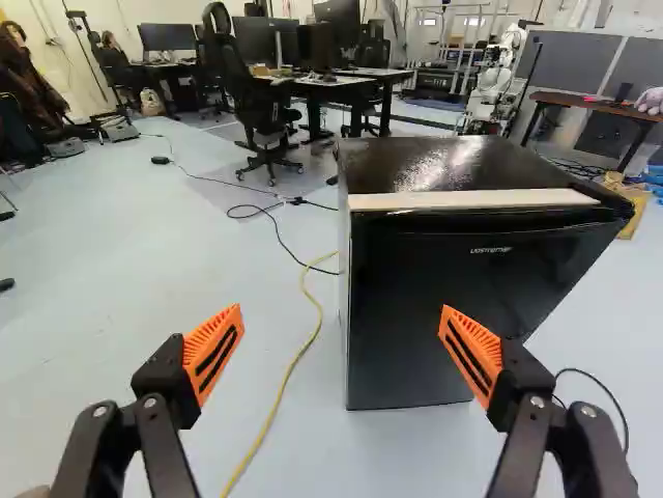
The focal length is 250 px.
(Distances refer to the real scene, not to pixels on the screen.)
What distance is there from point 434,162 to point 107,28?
6151mm

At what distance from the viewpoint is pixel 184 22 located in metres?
4.152

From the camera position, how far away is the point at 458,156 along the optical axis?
0.566 m

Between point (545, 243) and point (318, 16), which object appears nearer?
point (545, 243)

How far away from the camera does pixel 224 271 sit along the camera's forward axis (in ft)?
4.663

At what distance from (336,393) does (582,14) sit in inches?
170.36

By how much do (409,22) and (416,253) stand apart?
7.323m

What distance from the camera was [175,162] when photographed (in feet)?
9.013

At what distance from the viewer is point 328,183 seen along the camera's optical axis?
7.653 feet

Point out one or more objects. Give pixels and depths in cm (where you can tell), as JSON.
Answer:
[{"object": "yellow cable", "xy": [281, 390]}, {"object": "black-legged desk", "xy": [352, 81], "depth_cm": 160.8}, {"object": "office chair", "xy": [267, 125], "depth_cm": 186.6}]

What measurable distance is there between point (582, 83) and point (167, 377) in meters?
3.732

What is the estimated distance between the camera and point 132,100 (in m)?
4.743

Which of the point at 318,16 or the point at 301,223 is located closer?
the point at 301,223

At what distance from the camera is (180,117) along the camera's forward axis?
4499 mm

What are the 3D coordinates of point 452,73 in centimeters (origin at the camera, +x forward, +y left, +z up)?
(479.8, -216.3, 364.0)

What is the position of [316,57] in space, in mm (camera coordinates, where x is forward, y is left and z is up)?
(1937, 201, 1589)

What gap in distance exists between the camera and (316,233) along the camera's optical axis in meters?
1.704

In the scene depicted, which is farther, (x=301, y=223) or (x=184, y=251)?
(x=301, y=223)
